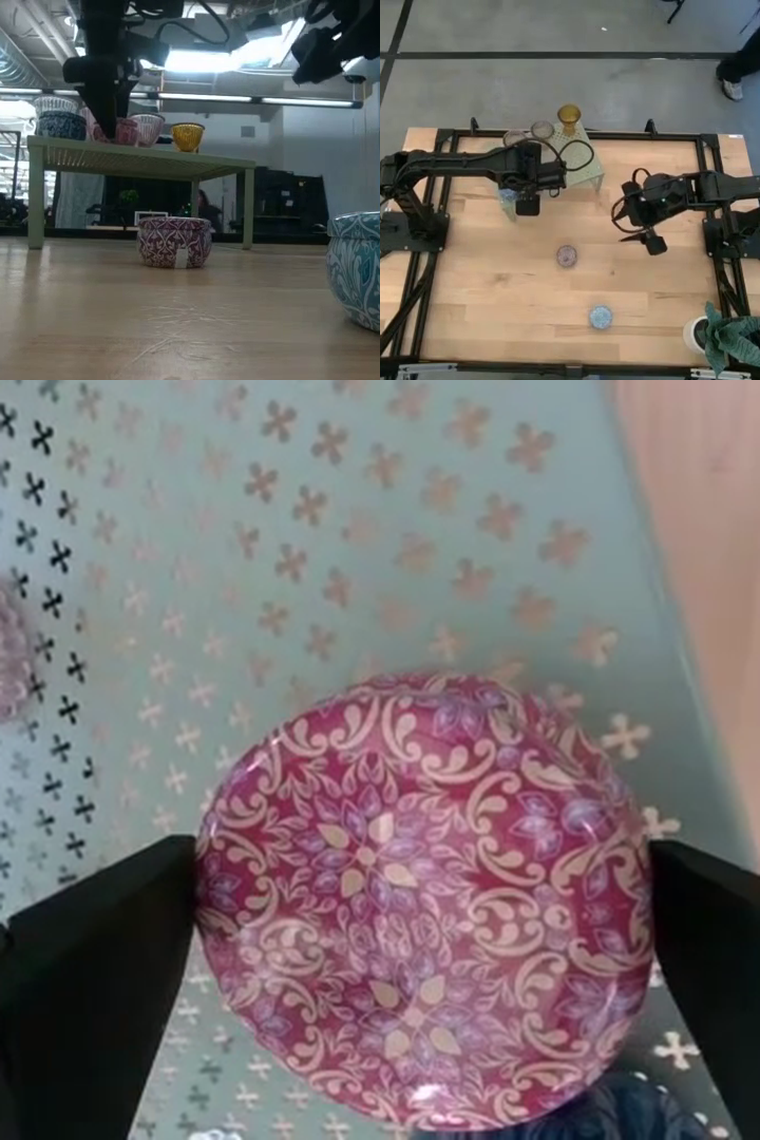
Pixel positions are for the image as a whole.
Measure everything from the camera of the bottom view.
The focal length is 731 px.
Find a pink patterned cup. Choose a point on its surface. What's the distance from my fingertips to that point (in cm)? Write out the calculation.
Where the fingertips would meet: pixel (418, 870), depth: about 11.0 cm
Pink patterned cup: pixel (425, 890), depth: about 9.8 cm
Ahead = object depth - fingertip depth = 9.8 - 11.0 = -1.2 cm
Right of the fingertips: about 0.0 cm
Down from the fingertips: about 0.1 cm
Total distance = sqrt(ahead^2 + right^2 + down^2) = sqrt((-1.2)^2 + 0.0^2 + 0.1^2) = 1.2 cm
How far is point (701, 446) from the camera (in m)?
0.224
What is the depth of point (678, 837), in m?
0.127
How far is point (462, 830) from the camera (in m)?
0.095
